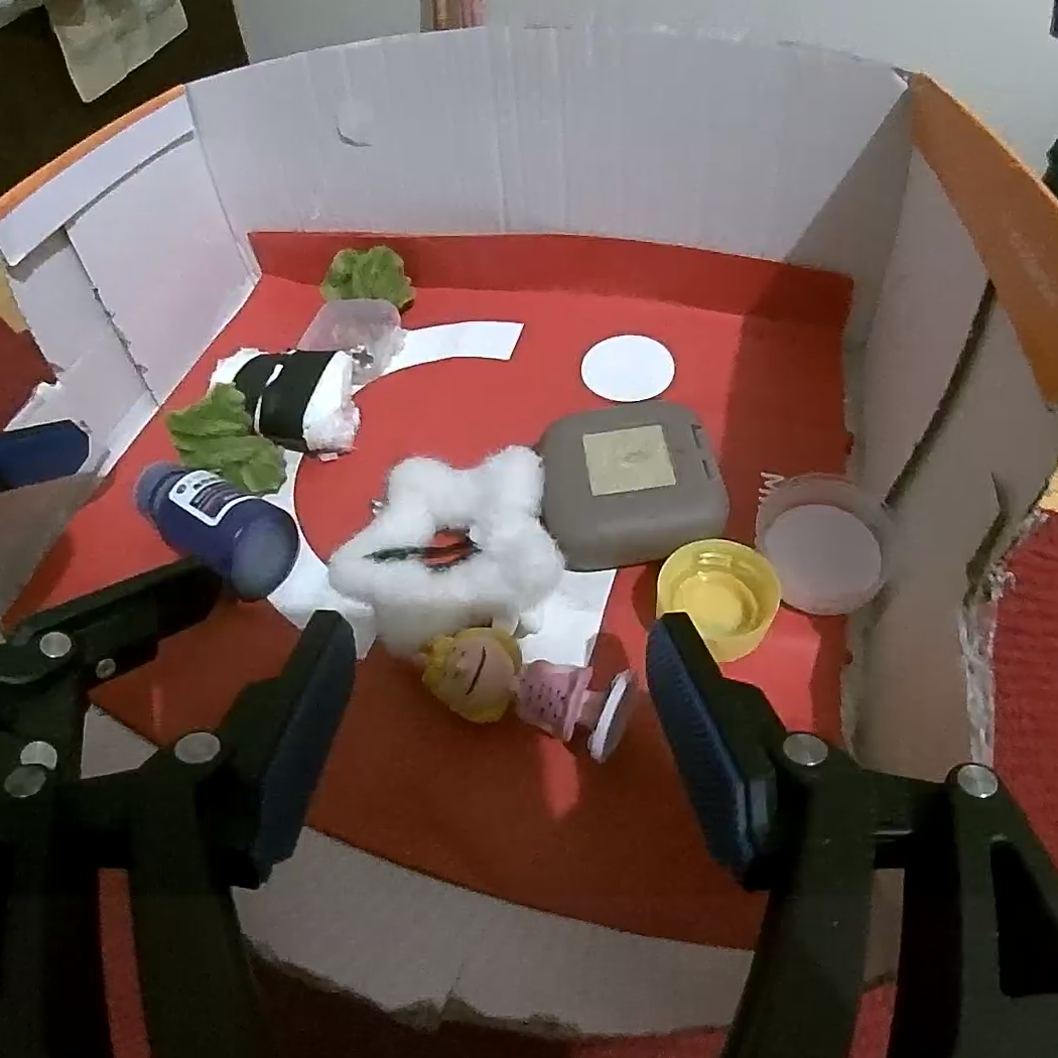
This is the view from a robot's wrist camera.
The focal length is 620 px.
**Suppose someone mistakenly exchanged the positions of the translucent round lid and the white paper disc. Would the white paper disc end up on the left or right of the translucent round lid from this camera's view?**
right

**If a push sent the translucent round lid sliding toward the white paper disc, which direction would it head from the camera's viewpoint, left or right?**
left

